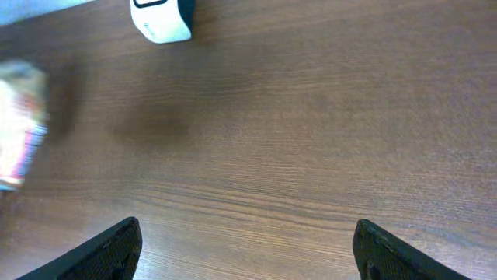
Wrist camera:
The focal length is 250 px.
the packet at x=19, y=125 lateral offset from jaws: 28.3 centimeters to the left
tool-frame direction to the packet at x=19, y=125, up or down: down
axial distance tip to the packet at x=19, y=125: 21.5 centimeters
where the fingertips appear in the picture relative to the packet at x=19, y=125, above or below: below
